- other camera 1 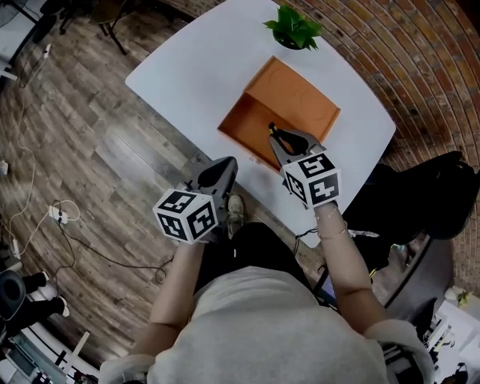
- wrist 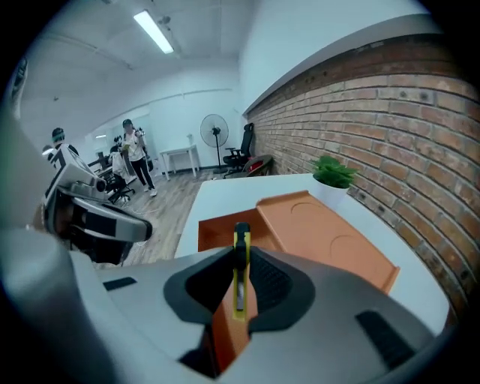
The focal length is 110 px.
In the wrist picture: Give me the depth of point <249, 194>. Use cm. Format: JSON {"value_cm": 41.7}
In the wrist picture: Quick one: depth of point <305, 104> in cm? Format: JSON {"value_cm": 66.4}
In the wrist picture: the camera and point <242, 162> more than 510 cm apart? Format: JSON {"value": false}
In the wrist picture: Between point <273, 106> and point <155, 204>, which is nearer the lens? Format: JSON {"value": "point <273, 106>"}
